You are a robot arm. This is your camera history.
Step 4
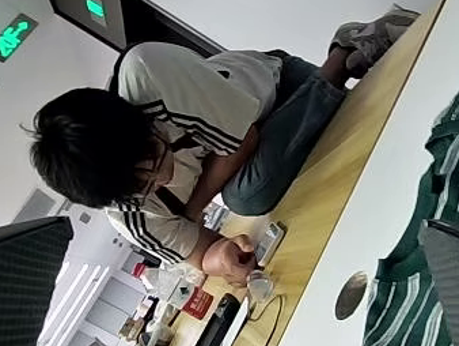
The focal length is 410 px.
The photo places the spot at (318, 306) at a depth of 0.413 metres.
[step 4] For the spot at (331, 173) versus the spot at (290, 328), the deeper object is the spot at (331, 173).
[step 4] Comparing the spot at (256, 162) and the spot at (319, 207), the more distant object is the spot at (256, 162).
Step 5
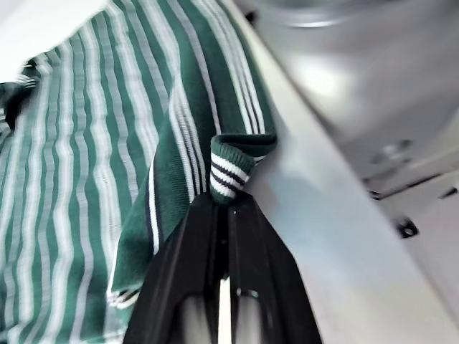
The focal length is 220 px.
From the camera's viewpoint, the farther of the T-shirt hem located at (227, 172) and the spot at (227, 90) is the spot at (227, 90).
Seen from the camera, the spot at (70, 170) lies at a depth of 0.165 metres.
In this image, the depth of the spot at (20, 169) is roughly 0.190 metres.
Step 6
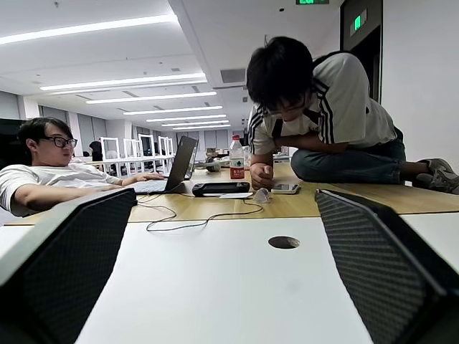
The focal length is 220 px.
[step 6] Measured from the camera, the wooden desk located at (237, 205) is 0.607 metres away.
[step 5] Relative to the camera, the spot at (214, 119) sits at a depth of 0.117 metres.
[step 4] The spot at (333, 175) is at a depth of 0.678 metres.
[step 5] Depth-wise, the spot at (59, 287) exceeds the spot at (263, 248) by 0.088 metres.
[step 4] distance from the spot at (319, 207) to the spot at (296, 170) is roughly 0.362 metres
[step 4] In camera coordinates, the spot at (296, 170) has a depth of 0.993 metres.
